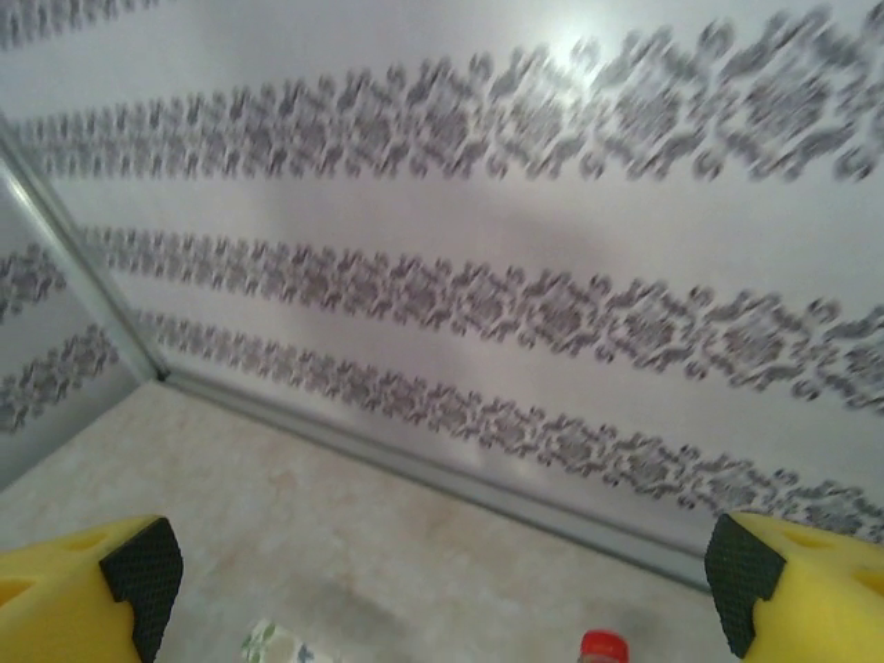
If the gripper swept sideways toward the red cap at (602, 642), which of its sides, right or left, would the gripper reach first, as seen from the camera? left
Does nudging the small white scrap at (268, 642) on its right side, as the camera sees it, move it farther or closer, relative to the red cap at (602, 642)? farther
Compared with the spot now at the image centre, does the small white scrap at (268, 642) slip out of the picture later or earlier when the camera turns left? later
